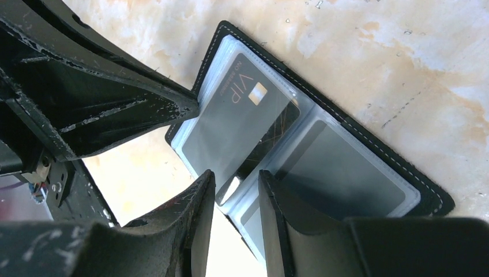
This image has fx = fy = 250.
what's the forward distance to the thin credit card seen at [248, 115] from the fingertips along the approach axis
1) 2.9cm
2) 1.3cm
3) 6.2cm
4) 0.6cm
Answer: 1)
